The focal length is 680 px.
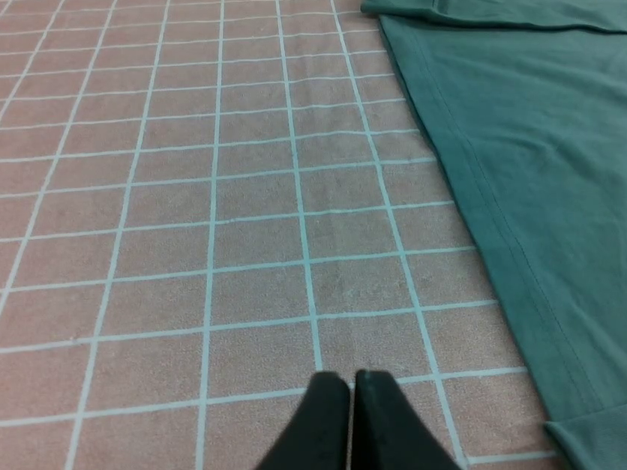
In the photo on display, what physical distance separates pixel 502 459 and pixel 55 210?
26.5cm

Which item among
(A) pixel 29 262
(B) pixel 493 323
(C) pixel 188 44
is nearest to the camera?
(B) pixel 493 323

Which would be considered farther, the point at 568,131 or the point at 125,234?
the point at 568,131

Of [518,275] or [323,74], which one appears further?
[323,74]

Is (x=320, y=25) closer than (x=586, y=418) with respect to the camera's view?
No

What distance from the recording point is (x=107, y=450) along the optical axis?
0.26m

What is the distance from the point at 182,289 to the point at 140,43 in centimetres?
29.2

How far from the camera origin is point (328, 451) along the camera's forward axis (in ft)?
0.28

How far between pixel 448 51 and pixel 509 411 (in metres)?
0.32

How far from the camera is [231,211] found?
0.37 metres

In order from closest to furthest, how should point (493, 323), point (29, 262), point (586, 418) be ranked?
point (586, 418)
point (493, 323)
point (29, 262)

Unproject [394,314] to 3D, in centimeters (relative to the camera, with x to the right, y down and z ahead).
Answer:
(3.7, 3.6, 30.3)

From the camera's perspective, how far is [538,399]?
0.26 m

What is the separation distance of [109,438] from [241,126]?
233 millimetres

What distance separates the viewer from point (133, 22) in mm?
575

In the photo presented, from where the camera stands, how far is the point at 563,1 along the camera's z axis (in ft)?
1.88

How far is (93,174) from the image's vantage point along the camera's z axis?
40.0cm

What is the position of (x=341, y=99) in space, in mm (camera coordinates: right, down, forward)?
(19, -92, 459)

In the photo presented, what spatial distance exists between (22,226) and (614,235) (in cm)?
30.6

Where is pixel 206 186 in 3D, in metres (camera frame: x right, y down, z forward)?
(-0.061, -0.028, 0.387)

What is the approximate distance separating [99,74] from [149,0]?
0.469ft

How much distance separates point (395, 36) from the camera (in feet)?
1.74

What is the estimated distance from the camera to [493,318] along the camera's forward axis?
11.73 inches
